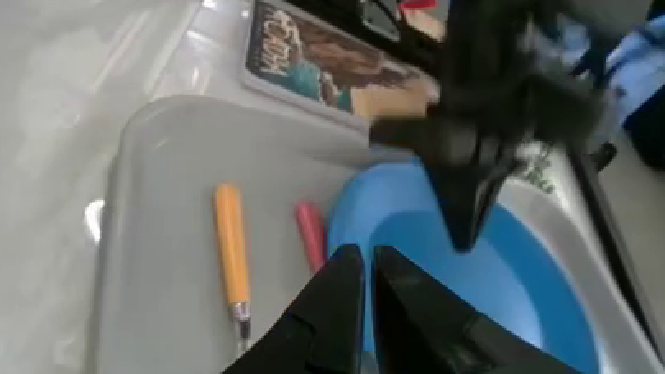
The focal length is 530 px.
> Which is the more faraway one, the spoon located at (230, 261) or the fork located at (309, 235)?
Probably the fork.
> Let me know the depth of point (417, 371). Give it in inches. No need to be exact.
Approximately 3 in.
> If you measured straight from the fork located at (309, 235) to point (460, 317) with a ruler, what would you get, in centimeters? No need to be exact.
Around 32 cm, point to point.
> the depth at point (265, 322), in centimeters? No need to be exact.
Roughly 33 cm from the viewpoint.
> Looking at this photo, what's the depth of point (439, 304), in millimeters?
Around 77 mm.
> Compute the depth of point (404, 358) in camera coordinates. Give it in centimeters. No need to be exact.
Somewhere near 8 cm.
